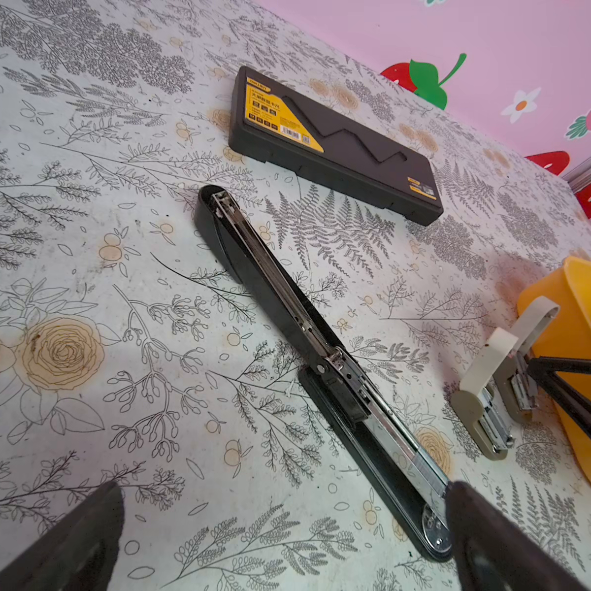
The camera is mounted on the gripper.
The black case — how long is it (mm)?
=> I make the black case about 248 mm.
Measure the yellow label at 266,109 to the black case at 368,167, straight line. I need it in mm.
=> About 117 mm, straight-line.
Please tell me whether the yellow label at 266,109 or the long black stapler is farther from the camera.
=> Farther: the yellow label
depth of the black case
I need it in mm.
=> I'd say 347 mm.
